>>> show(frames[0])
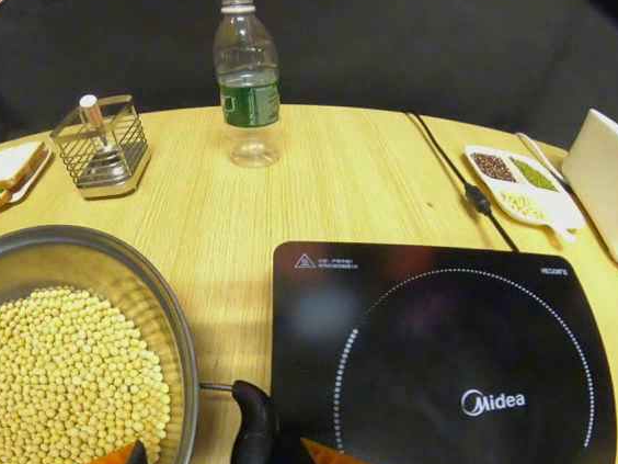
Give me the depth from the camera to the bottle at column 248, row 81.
34.8 centimeters

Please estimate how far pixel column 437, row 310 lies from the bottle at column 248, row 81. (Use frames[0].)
29.8 centimeters

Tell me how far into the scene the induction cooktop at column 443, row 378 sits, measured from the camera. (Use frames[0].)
18.0 centimeters

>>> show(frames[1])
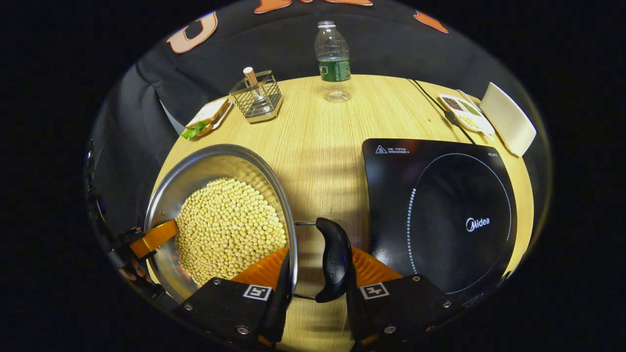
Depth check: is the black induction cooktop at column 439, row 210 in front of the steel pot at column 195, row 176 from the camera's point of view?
yep

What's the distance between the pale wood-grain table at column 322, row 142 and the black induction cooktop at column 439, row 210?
20.8 centimeters

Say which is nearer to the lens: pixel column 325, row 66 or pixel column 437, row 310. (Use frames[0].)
pixel column 437, row 310

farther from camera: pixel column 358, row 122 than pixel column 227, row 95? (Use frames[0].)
yep

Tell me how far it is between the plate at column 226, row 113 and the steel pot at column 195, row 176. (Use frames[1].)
28.4 centimeters

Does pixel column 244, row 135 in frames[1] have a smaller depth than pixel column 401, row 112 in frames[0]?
yep

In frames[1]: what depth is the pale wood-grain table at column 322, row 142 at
25.4 centimeters

